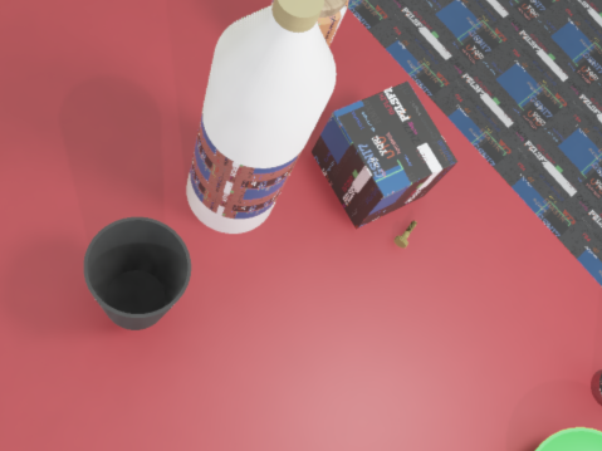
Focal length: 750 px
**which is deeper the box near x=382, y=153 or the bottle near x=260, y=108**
The box

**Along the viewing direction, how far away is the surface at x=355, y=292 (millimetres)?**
739 mm

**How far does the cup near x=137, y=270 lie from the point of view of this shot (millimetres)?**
693 mm

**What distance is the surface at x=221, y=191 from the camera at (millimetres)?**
644 mm

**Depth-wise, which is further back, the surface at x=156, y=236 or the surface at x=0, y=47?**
The surface at x=0, y=47

